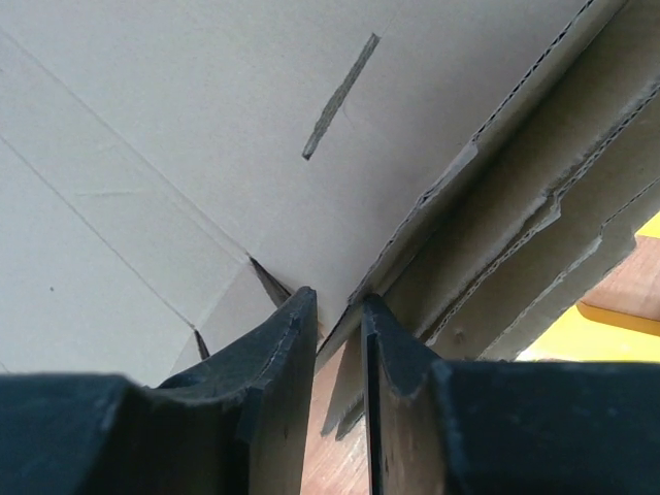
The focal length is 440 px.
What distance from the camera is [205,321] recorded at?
0.248 metres

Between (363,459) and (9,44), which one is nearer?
(363,459)

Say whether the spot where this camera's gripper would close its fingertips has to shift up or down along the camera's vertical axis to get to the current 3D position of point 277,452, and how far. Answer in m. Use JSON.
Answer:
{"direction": "down", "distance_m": 0.023}

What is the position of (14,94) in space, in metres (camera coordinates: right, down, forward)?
(-0.192, -0.093, 0.278)

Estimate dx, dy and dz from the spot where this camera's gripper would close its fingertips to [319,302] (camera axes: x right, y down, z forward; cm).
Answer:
(-0.8, 0.9, 6.3)

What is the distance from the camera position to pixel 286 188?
0.208 meters

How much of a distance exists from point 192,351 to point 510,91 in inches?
8.30

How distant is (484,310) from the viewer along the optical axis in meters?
0.132

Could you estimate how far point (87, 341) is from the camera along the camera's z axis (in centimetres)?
30.5

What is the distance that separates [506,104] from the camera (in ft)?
0.466

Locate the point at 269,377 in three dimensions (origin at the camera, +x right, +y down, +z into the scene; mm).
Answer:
(-11, 23, 79)

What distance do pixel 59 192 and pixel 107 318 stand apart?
0.083m

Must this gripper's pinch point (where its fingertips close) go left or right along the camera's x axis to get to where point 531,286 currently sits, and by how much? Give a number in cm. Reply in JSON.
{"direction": "right", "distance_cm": 5.6}

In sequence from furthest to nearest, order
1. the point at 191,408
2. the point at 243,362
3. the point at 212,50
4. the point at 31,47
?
the point at 31,47, the point at 212,50, the point at 243,362, the point at 191,408

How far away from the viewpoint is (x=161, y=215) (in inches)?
9.75

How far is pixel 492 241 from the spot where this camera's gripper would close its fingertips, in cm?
5.6

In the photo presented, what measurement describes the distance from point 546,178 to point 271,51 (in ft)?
0.445

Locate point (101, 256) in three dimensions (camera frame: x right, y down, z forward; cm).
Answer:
(-13.9, 0.5, 27.7)

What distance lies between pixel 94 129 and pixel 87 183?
0.108 ft

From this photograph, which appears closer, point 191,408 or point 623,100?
point 191,408

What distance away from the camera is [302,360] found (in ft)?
0.399

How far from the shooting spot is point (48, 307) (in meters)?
0.315

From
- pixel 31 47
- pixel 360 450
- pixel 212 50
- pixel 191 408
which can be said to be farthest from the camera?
pixel 31 47

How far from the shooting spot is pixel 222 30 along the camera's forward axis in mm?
203

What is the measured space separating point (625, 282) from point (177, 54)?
0.726ft

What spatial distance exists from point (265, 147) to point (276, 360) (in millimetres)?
140

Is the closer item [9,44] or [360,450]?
[360,450]
